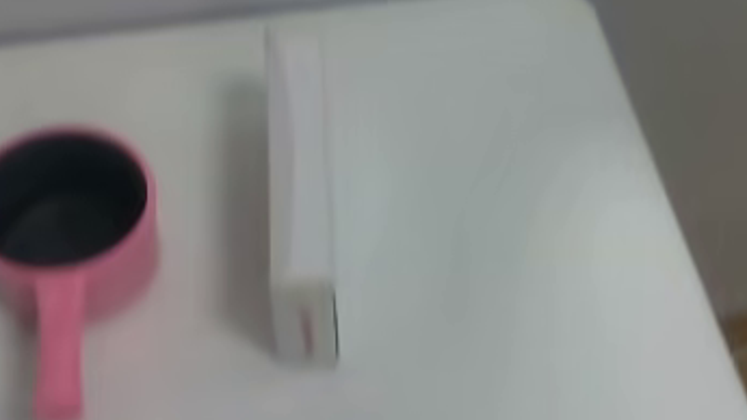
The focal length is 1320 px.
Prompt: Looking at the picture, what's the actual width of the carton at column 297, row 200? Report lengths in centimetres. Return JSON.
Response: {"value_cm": 2.8}

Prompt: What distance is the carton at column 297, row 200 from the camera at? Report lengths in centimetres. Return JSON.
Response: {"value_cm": 58.5}

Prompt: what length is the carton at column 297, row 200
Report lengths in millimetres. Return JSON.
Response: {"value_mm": 165}

